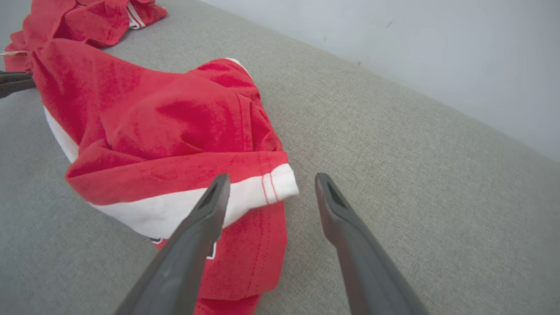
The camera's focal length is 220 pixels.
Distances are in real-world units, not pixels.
[INFO] pixel 69,34 distance from pixel 435,33: 21.4 inches.
[INFO] pixel 435,33 distance from viewpoint: 12.9 inches.
[INFO] pixel 69,34 observed depth: 11.0 inches.
[INFO] Euclidean pixel 193,126–pixel 177,182: 1.5 inches.
[INFO] camera range to pixel 177,182: 4.7 inches.
[INFO] lens-to-pixel 476,237 distance: 6.4 inches.
